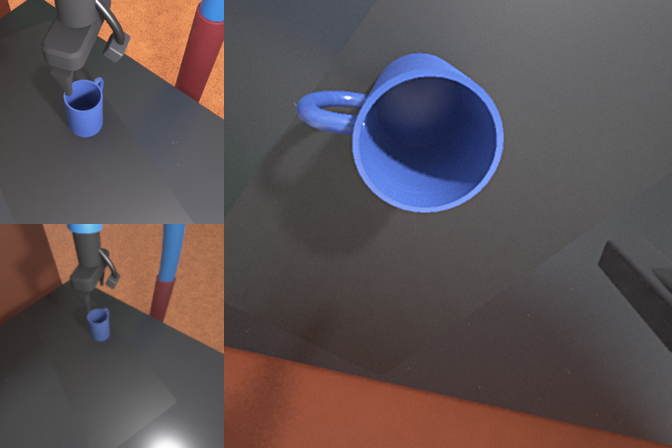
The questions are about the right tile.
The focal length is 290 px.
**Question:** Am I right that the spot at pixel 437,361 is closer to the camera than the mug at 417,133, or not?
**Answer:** no

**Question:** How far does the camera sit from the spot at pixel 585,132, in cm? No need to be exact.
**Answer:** about 24 cm

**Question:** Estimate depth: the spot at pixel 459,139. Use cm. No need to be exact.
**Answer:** about 20 cm

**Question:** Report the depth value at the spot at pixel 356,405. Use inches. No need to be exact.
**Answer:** about 21 in

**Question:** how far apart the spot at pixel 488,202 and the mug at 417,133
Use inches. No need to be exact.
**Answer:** about 4 in

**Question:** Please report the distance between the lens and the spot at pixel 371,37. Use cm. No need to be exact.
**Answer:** about 18 cm

